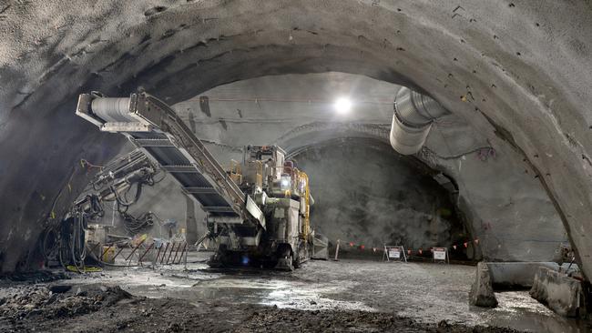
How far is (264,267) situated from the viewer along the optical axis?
11.0m

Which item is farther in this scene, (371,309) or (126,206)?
(126,206)

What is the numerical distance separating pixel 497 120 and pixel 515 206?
11.9 m

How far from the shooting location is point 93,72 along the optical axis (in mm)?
5629

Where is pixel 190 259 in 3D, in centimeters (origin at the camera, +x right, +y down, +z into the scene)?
(-378, 335, 1390)

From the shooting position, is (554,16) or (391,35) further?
(391,35)

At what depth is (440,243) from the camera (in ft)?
63.0

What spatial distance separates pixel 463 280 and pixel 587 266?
19.2ft

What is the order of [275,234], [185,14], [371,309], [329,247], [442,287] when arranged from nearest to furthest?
[185,14]
[371,309]
[442,287]
[275,234]
[329,247]

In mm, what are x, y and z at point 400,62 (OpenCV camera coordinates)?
(1410, -1410, 5234)

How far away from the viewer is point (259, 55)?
20.6 feet

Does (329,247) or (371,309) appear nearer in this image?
(371,309)

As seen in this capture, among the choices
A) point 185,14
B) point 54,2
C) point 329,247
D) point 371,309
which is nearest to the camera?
point 54,2

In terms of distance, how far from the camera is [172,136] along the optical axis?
6684 millimetres

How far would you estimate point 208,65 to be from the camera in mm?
6484

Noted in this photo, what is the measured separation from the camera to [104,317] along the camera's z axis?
457 cm

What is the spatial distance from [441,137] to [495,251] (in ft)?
16.2

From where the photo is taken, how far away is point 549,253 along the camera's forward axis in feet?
46.0

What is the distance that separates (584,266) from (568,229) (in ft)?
1.48

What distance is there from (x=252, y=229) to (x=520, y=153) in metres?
6.78

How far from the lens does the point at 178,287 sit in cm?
717

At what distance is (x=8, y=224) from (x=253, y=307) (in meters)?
4.37

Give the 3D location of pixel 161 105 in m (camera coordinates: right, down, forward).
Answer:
(-2.21, -1.01, 6.36)
